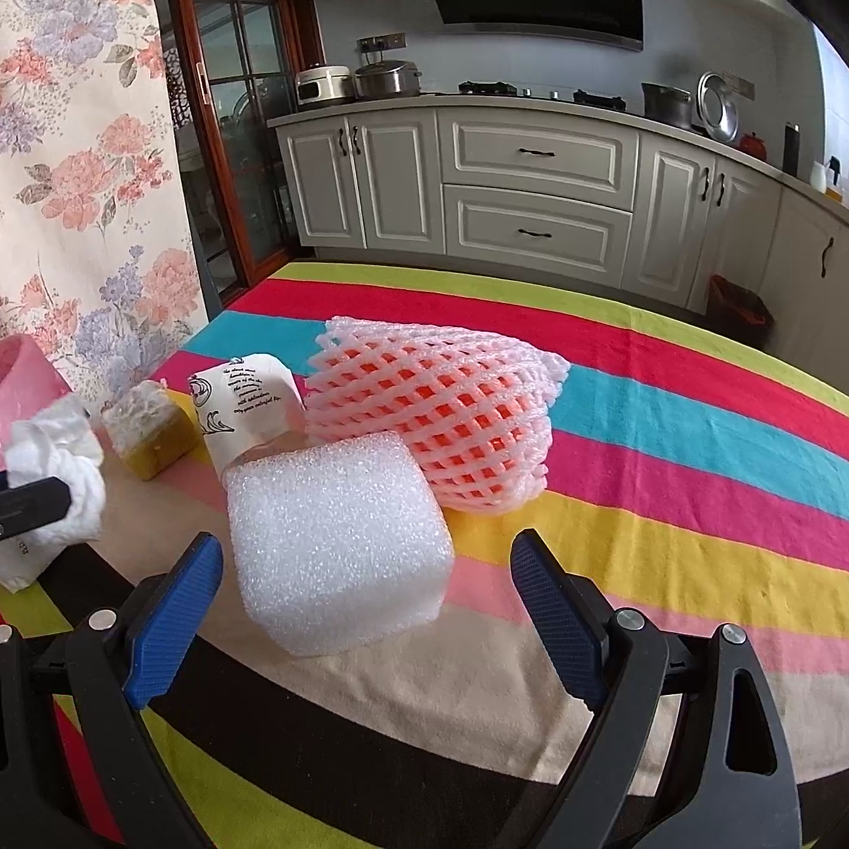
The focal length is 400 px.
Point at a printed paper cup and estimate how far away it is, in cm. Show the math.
Location: (243, 406)
Endpoints: (202, 432), (299, 393)
Size in the image = √((299 - 202)² + (432 - 393)²) = 105 px
Actual size ≈ 5.1 cm
Depth = focal length × actual size / size in the image = 400 × 5.1 / 105 = 19.4 cm
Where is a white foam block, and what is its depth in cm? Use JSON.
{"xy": [339, 543], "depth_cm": 10.8}
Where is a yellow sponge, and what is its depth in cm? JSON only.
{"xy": [147, 432], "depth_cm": 21.5}
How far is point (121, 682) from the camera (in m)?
0.056
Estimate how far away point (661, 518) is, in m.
0.159
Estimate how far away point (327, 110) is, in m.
1.278
